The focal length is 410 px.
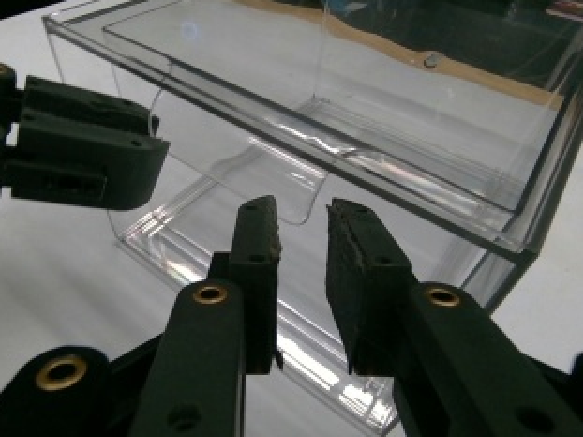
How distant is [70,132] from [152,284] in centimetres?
10.5

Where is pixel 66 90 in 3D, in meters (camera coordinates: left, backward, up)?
(0.069, -0.120, 0.039)

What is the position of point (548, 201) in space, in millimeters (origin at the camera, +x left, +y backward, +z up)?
(-57, -93, 4)

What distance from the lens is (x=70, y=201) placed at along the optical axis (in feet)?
0.36

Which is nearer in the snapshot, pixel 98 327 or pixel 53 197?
pixel 53 197

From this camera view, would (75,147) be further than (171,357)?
Yes

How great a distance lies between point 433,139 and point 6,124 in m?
0.25

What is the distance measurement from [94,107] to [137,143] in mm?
21

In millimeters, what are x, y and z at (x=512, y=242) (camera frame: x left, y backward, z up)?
(-43, -82, -5)

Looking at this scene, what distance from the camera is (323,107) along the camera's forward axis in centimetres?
31.3

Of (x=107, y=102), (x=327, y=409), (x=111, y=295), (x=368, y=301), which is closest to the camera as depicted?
(x=368, y=301)

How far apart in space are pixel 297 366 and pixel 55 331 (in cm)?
10.7

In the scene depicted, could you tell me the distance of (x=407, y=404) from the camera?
6.9cm

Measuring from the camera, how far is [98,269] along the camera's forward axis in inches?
7.69

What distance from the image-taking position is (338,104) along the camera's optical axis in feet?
1.02

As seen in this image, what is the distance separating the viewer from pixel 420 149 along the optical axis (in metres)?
0.28

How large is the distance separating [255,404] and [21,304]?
116mm

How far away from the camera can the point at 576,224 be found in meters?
0.25

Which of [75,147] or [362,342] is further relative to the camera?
[75,147]

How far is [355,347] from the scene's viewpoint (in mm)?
79

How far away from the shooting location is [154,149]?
4.56 inches

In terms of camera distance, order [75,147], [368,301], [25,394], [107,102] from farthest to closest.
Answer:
[107,102], [75,147], [368,301], [25,394]

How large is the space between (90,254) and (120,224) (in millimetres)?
21
